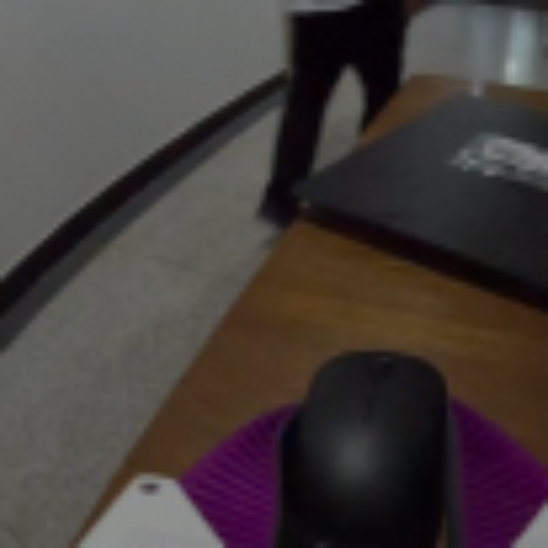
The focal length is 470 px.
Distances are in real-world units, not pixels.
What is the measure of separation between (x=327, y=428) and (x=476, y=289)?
0.578 ft

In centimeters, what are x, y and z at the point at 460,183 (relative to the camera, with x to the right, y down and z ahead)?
(13.9, -6.9, 32.8)

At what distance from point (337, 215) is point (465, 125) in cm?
19.9

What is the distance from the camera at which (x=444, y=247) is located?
272 millimetres

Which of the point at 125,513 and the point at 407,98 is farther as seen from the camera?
the point at 407,98

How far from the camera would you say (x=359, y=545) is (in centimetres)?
10.2

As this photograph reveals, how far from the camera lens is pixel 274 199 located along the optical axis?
1377 millimetres

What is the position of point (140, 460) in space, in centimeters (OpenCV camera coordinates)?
(-6.7, 8.9, 20.5)

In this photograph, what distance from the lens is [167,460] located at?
0.204 m

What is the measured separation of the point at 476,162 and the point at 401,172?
0.219ft

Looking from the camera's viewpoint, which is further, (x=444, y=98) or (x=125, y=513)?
(x=444, y=98)

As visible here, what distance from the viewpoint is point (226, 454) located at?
0.117 meters

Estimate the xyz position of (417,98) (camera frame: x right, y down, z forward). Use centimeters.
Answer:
(16.7, -21.2, 51.3)

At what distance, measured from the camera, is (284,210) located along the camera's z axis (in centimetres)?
138.4

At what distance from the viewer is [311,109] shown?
3.962 ft

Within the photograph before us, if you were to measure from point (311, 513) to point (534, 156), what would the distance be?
0.360m

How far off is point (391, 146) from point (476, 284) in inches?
7.06

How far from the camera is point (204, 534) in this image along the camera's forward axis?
0.083 meters

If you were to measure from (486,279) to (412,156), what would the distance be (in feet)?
0.506

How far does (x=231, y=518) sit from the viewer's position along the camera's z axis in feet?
0.294
